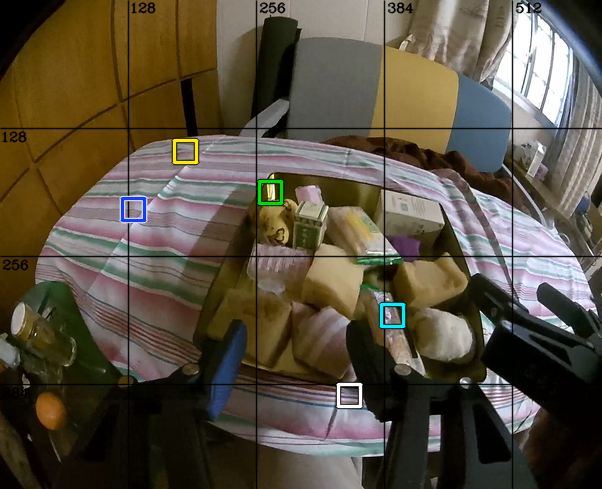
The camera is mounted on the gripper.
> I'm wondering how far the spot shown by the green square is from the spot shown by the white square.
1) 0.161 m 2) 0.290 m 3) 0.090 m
2)
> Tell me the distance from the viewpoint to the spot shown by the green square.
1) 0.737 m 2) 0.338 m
2)
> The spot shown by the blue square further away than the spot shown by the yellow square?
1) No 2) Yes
1)
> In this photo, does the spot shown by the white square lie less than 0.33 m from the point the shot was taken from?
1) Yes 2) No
1)
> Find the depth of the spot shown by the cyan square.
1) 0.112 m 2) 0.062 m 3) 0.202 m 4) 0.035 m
3)
